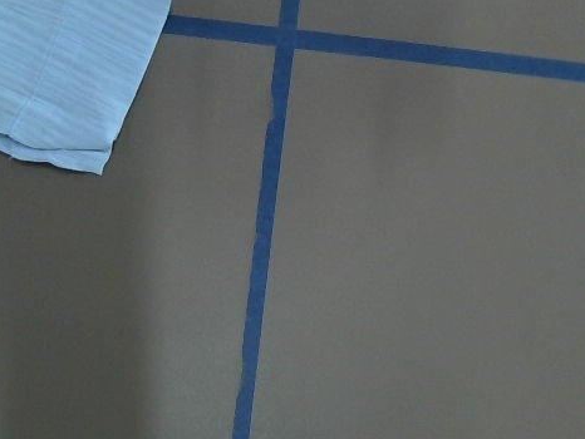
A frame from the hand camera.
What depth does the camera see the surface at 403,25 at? about 320 millimeters
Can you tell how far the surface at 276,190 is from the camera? about 324 millimeters
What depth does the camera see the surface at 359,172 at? about 327 millimeters
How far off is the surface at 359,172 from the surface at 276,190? about 47 millimeters
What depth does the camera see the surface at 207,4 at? about 310 millimeters
